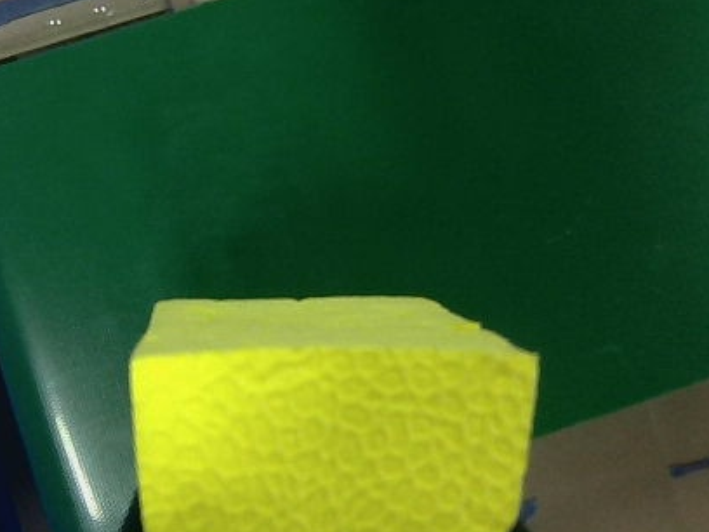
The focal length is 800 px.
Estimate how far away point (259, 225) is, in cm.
23.0
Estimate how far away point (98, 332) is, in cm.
22.8
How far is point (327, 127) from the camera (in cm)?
23.3
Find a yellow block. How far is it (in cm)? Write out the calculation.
Position in the image: (332, 444)
Edges: (138, 465), (523, 465)
Span in the image = 523 − 138 = 385 px
Actual span ≈ 6.0 cm
Depth = focal length × actual span ÷ span in the image = 800 × 6.0 ÷ 385 = 12.5 cm
